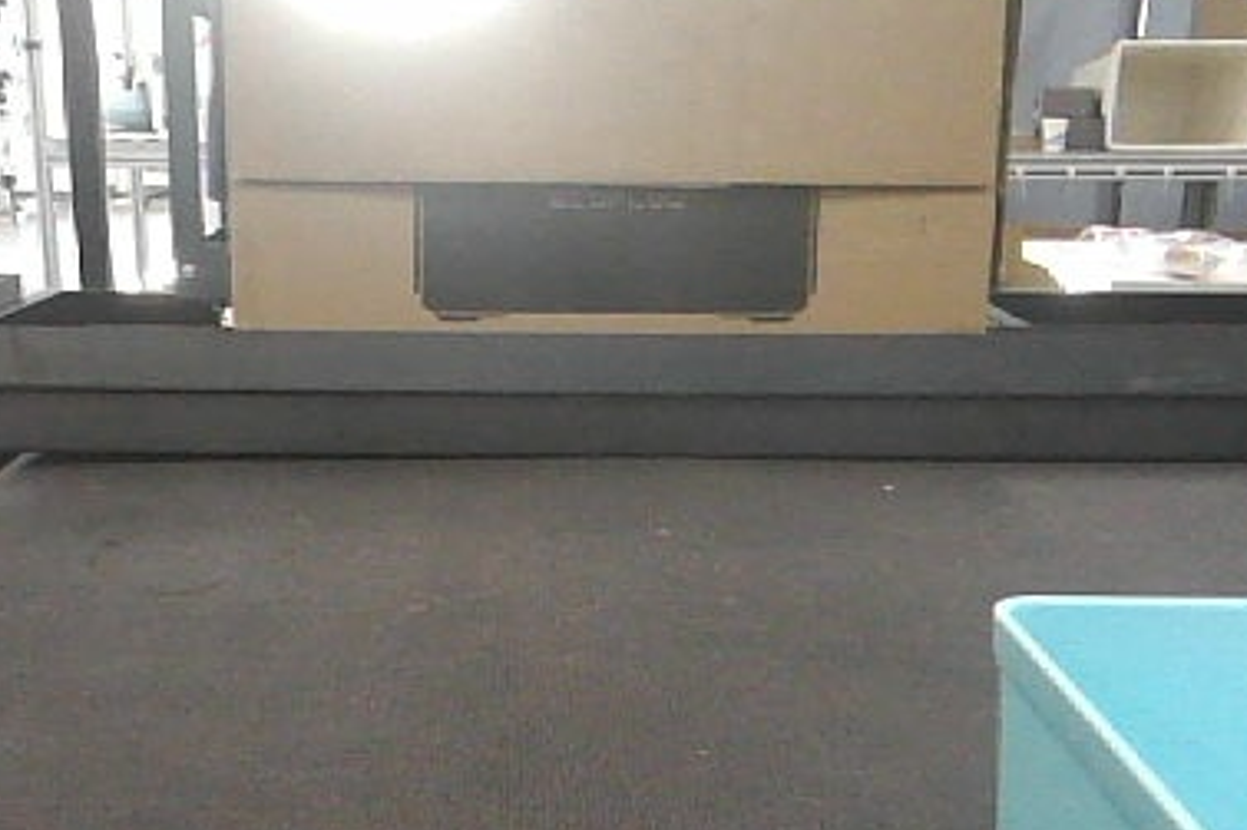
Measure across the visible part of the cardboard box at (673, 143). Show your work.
Real size ~ 45.8 cm
Endpoints: (229, 143), (1000, 143)
Size in the image = 1000 - 229 = 771 px
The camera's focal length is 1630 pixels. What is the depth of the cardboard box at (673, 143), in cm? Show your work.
Distance from the camera = focal length * real size / size in the image = 1630 * 45.8 / 771 = 96.8 cm
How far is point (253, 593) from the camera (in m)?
0.775
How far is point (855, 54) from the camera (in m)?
0.963
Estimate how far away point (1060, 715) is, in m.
0.373
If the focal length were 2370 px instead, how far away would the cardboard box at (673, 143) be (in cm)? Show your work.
Distance from the camera = focal length * real size / size in the image = 2370 * 45.8 / 771 = 140.8 cm
